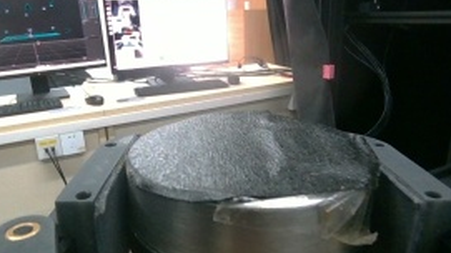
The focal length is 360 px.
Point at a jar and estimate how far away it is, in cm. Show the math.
Position in the image: (252, 182)
Edges: (130, 223), (365, 223)
Size in the image = 365 - 130 = 235 px
Real size ~ 5.1 cm
Distance = focal length * real size / size in the image = 360 * 5.1 / 235 = 7.8 cm
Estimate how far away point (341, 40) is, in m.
1.365
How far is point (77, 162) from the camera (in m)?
1.402
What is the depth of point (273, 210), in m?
0.066
